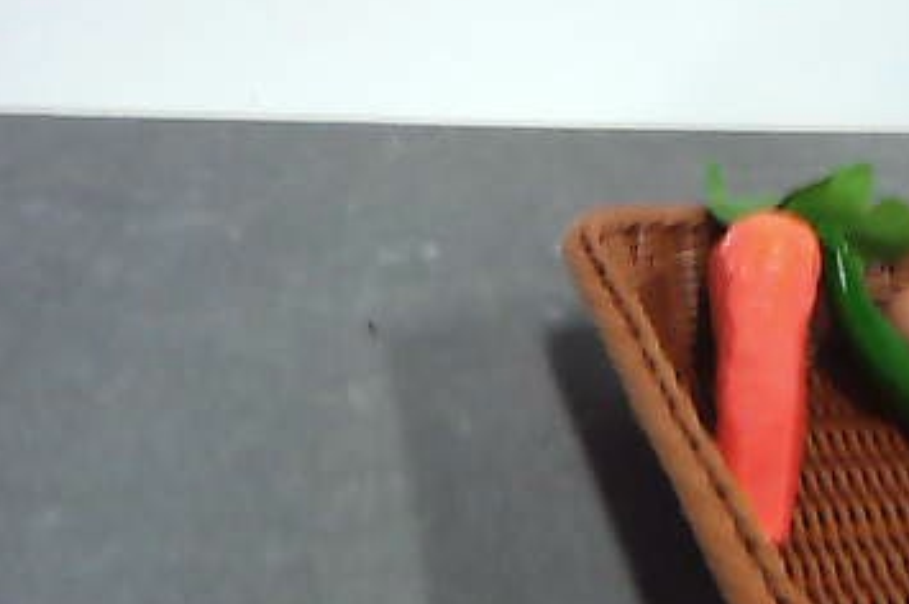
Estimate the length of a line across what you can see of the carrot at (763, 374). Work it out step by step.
Real span: about 2.7 cm
Edge pixels: (718, 370), (805, 378)
Span in pixels = sqrt((805 - 718)^2 + (378 - 370)^2) = 87 px
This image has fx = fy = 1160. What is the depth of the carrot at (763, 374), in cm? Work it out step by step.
Distance from the camera = focal length * real span / span in pixels = 1160 * 2.7 / 87 = 36.0 cm
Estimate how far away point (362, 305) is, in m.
0.49
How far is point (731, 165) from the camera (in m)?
0.69
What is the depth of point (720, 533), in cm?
25.9
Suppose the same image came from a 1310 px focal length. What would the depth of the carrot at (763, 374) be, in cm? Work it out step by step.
Distance from the camera = focal length * real span / span in pixels = 1310 * 2.7 / 87 = 40.7 cm
